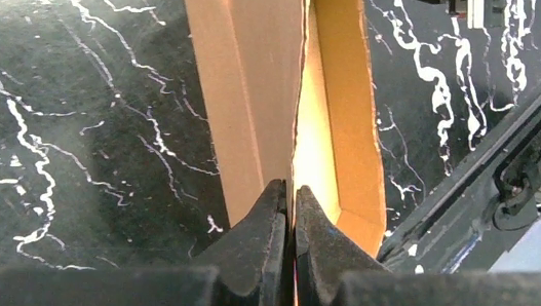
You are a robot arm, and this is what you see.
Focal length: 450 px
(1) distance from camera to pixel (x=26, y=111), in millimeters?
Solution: 232
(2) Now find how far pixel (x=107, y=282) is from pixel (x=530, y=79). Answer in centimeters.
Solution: 51
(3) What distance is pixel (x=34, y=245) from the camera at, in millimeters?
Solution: 251
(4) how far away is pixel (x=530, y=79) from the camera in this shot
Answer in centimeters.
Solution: 45
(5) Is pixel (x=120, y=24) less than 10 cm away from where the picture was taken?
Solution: No.
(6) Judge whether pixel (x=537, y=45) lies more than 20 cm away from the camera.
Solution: Yes.
